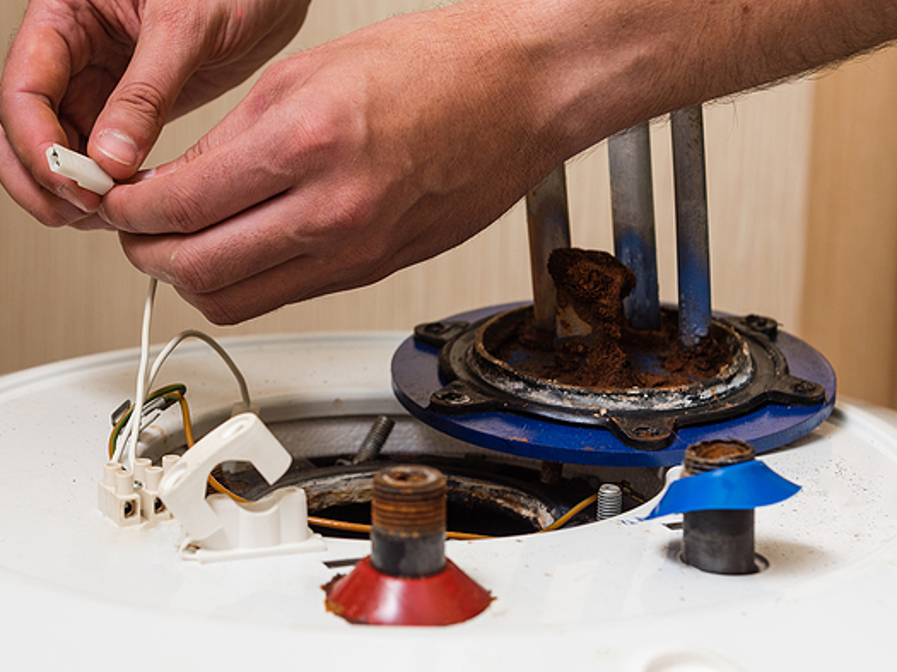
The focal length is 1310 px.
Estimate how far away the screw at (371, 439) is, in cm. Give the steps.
Opposite edges: (387, 414), (357, 464)
True size ≈ 3.1 cm
Size in the image = sqrt((387 - 357)^2 + (464 - 414)^2) = 58 px
Depth = focal length * true size / size in the image = 1310 * 3.1 / 58 = 70.0 cm
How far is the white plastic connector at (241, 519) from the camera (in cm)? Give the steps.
Opposite edges: (233, 416), (287, 553)
True size ≈ 5.6 cm
Size in the image = sqrt((287 - 233)^2 + (553 - 416)^2) = 147 px
Depth = focal length * true size / size in the image = 1310 * 5.6 / 147 = 49.9 cm
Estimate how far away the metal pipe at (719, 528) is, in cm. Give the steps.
Opposite edges: (719, 439), (719, 573)
True size ≈ 4.8 cm
Size in the image = 573 - 439 = 134 px
Depth = focal length * true size / size in the image = 1310 * 4.8 / 134 = 46.9 cm
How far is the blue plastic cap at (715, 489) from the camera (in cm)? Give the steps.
Opposite edges: (650, 512), (800, 487)
True size ≈ 5.2 cm
Size in the image = sqrt((800 - 650)^2 + (512 - 487)^2) = 152 px
Depth = focal length * true size / size in the image = 1310 * 5.2 / 152 = 44.8 cm
